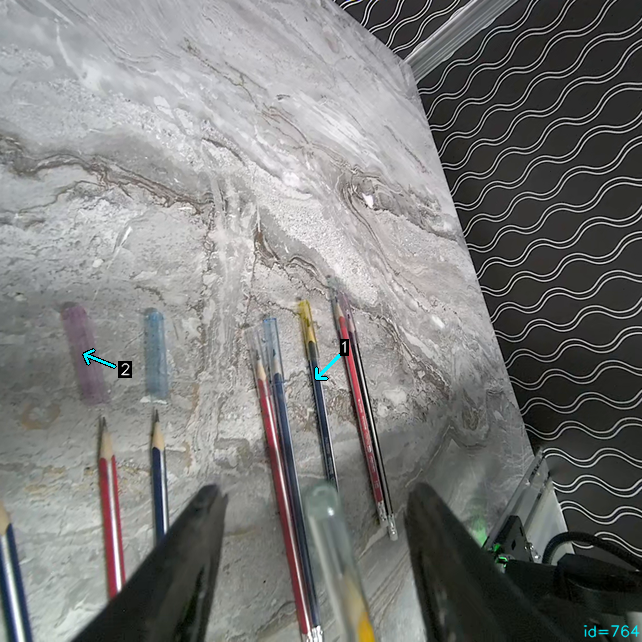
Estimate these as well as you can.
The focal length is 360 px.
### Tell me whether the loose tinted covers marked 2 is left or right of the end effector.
Left

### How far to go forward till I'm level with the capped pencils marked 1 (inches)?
6.6 inches

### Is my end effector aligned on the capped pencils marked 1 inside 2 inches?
No

